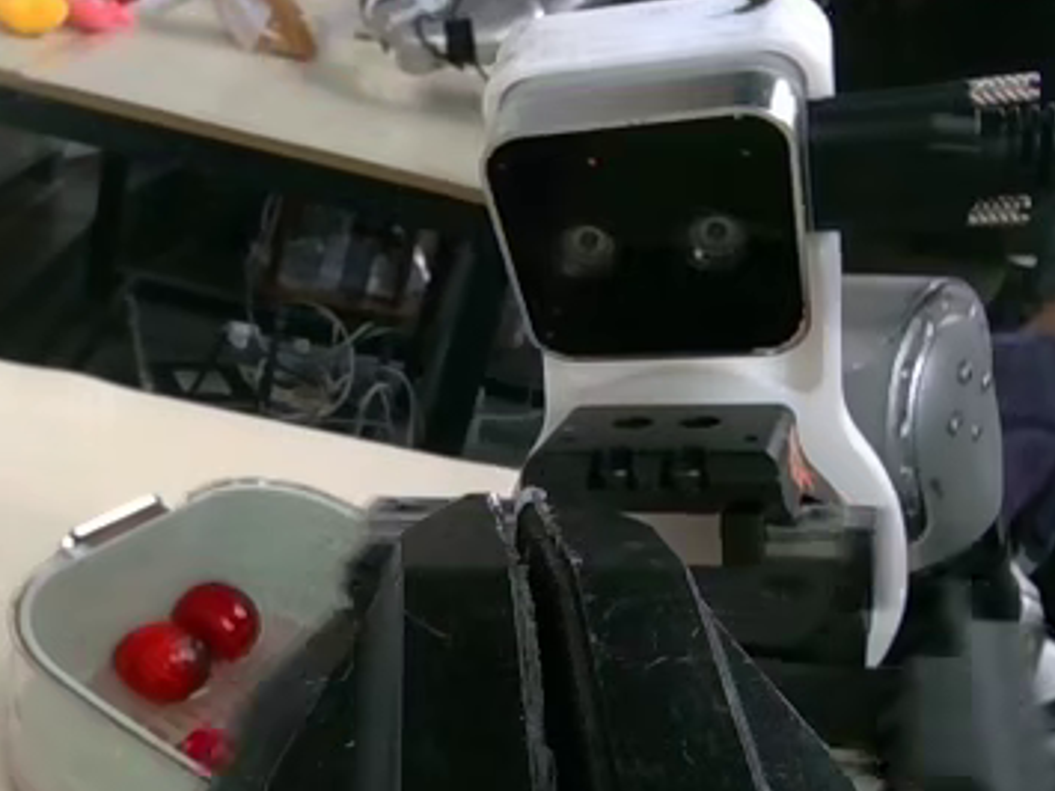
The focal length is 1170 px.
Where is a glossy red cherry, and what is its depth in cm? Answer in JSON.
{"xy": [212, 608], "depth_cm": 42.5}
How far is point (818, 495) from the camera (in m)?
0.168
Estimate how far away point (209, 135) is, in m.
1.187
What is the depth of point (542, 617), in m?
0.076
